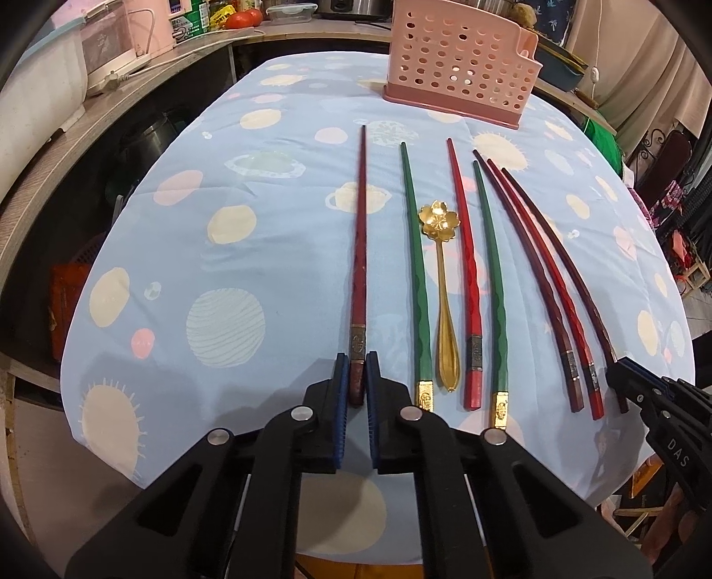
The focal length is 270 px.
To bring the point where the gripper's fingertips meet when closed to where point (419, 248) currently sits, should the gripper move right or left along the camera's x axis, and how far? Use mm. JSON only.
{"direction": "right", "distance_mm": 39}

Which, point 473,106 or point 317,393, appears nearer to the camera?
point 317,393

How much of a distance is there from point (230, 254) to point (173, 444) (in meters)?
0.116

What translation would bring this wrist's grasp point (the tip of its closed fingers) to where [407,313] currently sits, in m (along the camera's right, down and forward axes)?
(0.027, -0.022, 0.014)

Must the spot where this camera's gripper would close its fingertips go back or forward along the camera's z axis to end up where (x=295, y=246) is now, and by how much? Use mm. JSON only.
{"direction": "forward", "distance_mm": 30}

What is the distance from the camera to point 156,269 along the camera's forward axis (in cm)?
14.7

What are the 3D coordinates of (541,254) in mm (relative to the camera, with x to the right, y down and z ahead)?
(140, -26, 171)

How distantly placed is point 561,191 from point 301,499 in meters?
0.334

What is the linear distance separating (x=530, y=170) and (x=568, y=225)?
0.075m

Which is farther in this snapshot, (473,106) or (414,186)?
(473,106)

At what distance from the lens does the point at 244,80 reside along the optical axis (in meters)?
0.316

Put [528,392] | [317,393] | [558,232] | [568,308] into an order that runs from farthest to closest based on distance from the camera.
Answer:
[558,232] > [568,308] > [528,392] > [317,393]

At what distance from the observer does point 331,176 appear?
193 millimetres

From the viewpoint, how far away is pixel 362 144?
0.217 m

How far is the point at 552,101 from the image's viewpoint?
47.1 cm

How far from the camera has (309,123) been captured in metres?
0.233

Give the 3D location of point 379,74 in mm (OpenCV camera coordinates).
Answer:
(36, -332, 328)

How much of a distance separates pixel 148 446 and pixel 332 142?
0.262 m

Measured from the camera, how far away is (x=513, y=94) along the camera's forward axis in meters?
0.231

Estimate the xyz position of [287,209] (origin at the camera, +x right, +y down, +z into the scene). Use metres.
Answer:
(-0.046, -0.053, 0.174)

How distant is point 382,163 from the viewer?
204 millimetres

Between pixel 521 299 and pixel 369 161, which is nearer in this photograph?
pixel 521 299

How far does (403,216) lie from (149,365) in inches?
7.28

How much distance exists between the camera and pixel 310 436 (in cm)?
6.7

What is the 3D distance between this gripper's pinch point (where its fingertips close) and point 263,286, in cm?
6.5

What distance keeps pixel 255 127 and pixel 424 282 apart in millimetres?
227

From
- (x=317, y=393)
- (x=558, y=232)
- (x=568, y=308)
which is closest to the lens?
(x=317, y=393)
